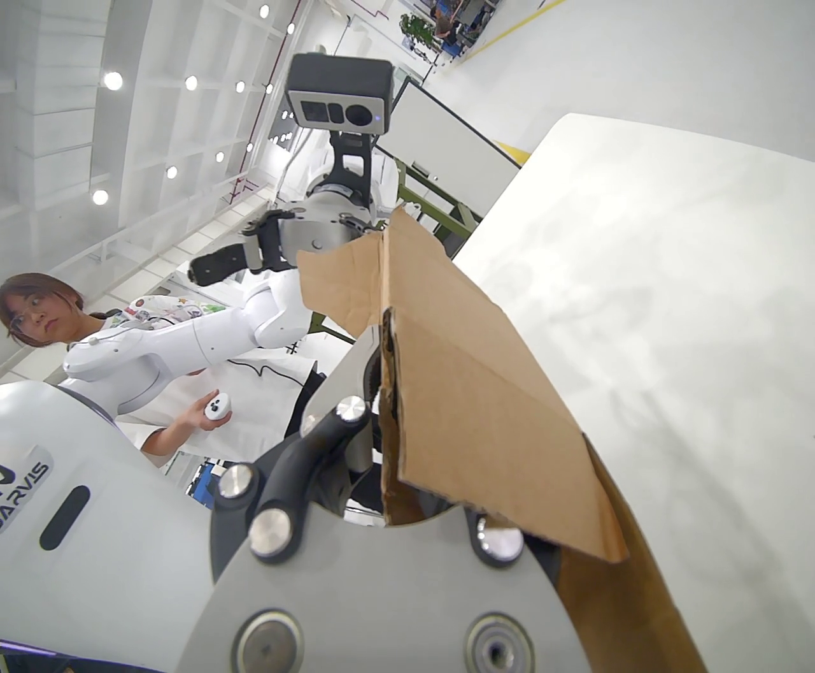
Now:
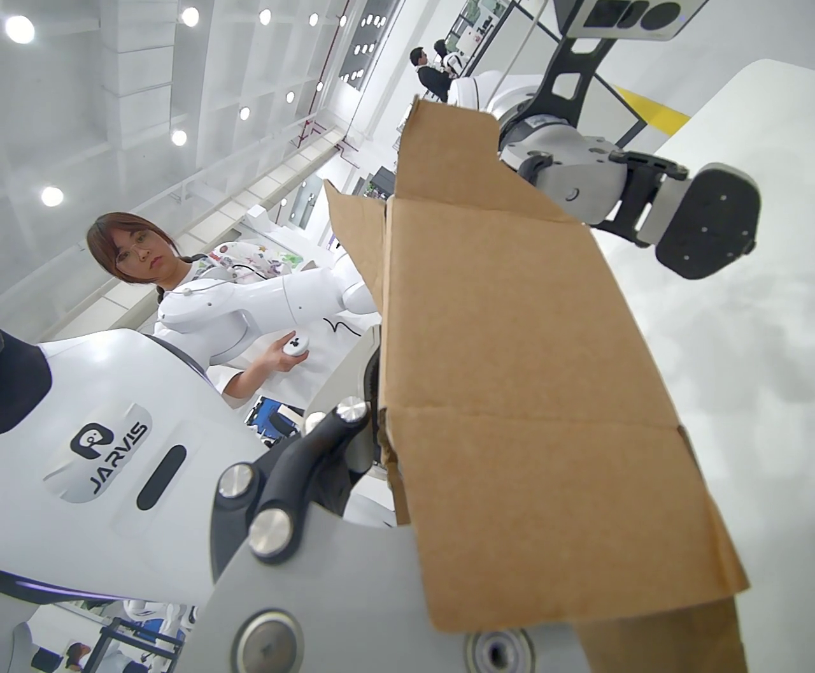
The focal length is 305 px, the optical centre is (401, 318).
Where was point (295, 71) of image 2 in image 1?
[223, 133]
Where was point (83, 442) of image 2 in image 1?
out of view
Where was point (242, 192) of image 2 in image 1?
[170, 249]
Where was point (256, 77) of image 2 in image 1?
[183, 138]
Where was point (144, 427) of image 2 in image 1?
[45, 467]
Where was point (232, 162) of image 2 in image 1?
[158, 220]
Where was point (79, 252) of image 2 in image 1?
out of view
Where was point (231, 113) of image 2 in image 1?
[157, 172]
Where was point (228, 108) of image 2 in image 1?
[154, 167]
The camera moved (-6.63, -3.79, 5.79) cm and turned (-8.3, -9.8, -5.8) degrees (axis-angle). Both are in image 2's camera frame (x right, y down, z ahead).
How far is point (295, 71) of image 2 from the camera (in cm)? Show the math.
In image 1: (223, 133)
Lens distortion: too large to triangulate
Depth ≈ 545.8 cm
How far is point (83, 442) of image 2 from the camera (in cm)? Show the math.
In image 1: out of view, so can't triangulate
Depth ≈ 26.1 cm
